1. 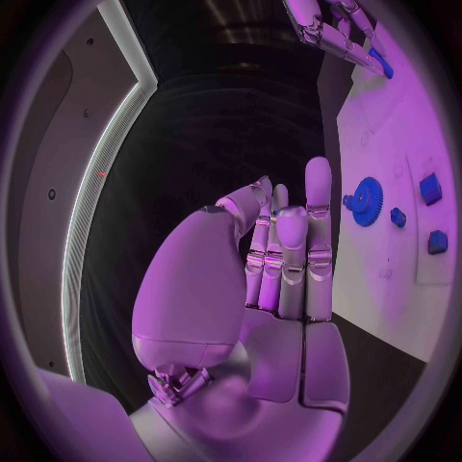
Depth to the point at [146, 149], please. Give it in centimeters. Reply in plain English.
It's roughly 80.1 cm from the lens.
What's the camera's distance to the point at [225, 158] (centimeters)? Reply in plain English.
65.5 cm, roughly.
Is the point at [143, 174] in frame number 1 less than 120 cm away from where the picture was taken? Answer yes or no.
Yes.
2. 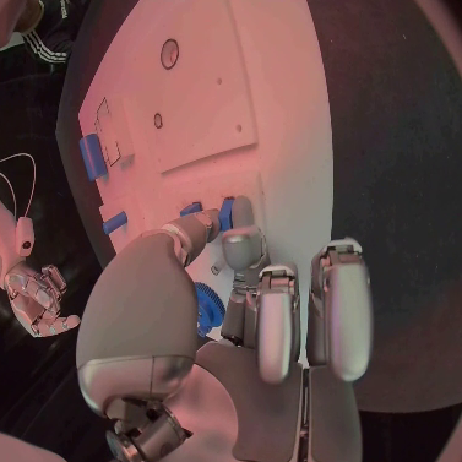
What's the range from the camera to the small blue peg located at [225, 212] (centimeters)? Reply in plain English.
Close to 12.3 cm.
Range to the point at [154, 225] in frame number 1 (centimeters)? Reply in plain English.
Maybe 67.8 cm.
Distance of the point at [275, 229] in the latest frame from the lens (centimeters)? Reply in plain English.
It's roughly 13.3 cm from the lens.
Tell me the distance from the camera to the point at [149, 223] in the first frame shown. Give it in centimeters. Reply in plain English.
About 68.6 cm from the camera.
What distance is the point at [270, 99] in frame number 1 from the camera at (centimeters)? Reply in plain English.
66.9 cm from the camera.
